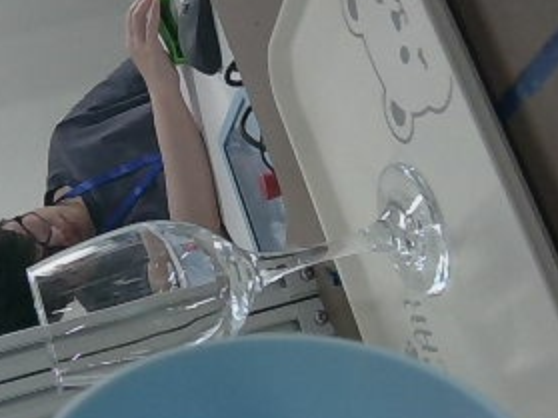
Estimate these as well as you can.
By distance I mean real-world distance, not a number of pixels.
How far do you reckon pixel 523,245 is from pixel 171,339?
Roughly 16.4 centimeters.
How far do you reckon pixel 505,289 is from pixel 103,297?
Roughly 18.1 centimeters.
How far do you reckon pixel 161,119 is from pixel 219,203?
Roughly 14.9 centimeters.
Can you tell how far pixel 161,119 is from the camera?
Roughly 135.2 centimeters.
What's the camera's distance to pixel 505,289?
Roughly 41.5 centimeters.
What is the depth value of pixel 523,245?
Roughly 39.0 centimeters.
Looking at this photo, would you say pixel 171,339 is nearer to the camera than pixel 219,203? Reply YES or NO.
YES.
